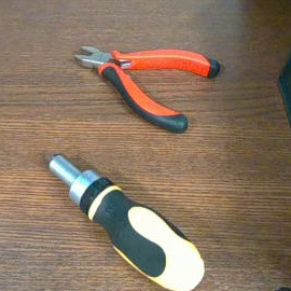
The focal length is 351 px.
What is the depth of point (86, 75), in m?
0.277
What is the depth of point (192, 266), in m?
0.170
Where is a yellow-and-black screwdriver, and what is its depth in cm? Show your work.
Position in the image: (127, 223)
Edge pixels: (110, 239), (139, 203)
Size in pixels = sqrt((139 - 110)^2 + (239 - 203)^2) = 46 px
Real size ≈ 2.4 cm
Depth = focal length * real size / size in pixels = 351 * 2.4 / 46 = 18.3 cm
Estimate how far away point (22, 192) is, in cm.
22.5
